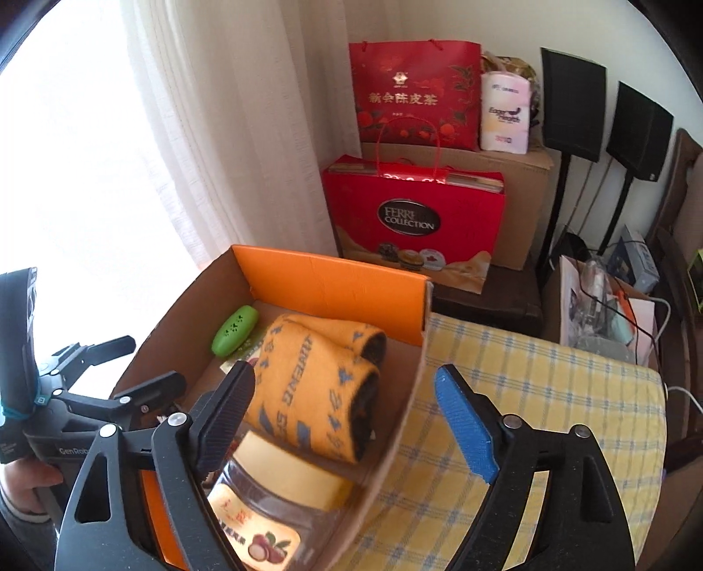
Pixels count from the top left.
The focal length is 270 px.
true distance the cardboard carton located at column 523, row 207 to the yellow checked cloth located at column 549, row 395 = 37.0 centimetres
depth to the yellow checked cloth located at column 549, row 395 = 20.0 centimetres
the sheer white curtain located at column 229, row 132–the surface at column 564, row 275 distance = 63.0 centimetres
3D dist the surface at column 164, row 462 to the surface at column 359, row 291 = 21.9 centimetres
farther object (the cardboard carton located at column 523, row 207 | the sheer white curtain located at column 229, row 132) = the cardboard carton
